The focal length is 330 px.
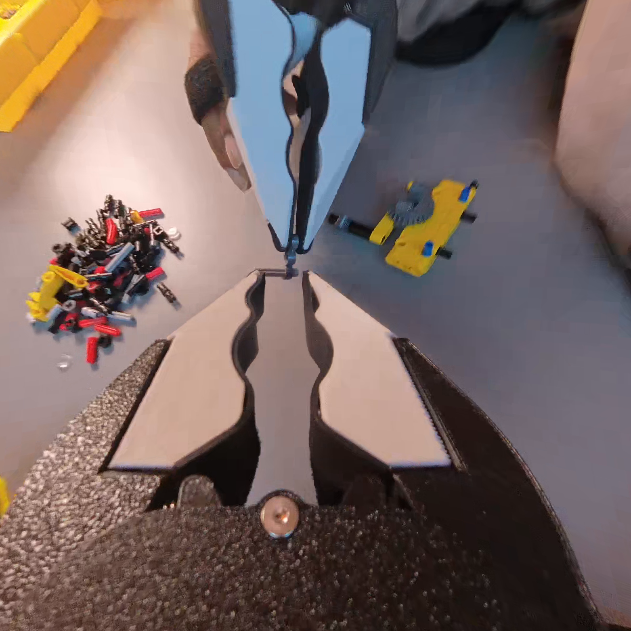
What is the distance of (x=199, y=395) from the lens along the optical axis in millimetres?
76

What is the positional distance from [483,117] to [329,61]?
181 mm

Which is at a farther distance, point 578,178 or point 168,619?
point 578,178

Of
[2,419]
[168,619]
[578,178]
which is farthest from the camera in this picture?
[578,178]

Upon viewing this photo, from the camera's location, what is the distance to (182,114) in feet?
0.89

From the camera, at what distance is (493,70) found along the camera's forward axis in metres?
0.29

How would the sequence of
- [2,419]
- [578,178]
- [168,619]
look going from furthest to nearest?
[578,178] → [2,419] → [168,619]

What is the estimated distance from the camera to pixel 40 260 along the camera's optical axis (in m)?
0.21

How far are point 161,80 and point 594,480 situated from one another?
0.43m

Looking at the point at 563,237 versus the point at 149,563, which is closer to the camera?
the point at 149,563

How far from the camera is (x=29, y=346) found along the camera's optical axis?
0.19 meters

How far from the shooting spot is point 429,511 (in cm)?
5.9

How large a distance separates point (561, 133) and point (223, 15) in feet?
0.73

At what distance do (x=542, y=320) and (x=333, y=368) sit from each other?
6.66 inches

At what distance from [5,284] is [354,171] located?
0.850 ft

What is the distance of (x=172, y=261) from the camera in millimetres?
214

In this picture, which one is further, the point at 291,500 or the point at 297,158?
the point at 297,158

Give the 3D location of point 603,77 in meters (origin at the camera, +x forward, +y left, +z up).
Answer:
(0.201, -0.164, 0.138)

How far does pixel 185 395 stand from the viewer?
2.98 inches

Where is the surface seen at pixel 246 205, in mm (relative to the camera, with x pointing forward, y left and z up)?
(233, 52, 81)

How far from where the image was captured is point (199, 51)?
0.15m

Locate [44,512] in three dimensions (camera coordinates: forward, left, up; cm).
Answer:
(5.3, 4.7, -3.4)

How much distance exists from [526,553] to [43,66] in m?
0.45
